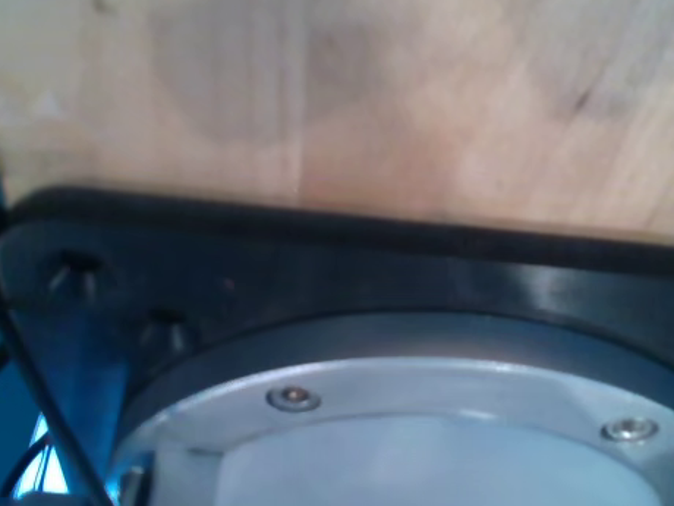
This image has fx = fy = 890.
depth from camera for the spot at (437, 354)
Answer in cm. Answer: 13.3
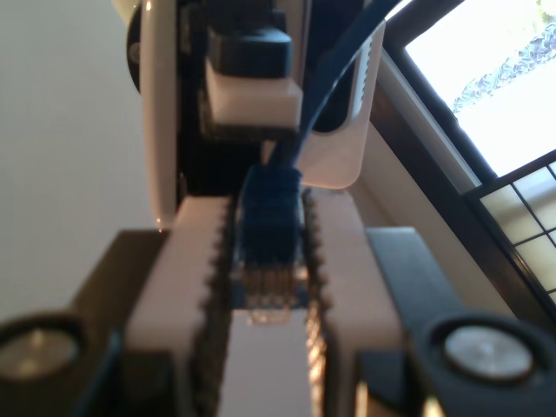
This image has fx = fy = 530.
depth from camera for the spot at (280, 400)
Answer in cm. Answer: 153.9
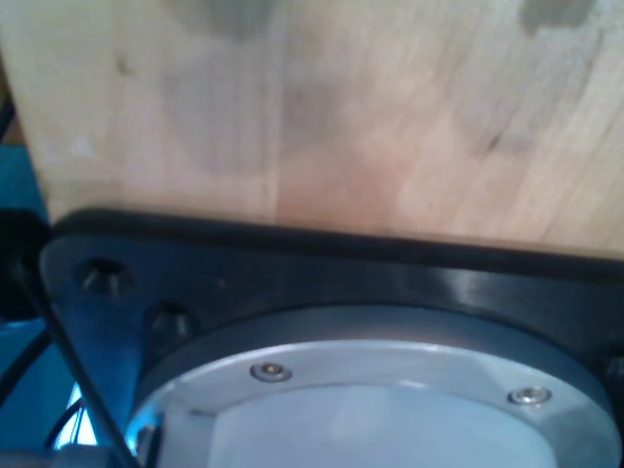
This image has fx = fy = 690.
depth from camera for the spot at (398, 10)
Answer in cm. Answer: 9.7
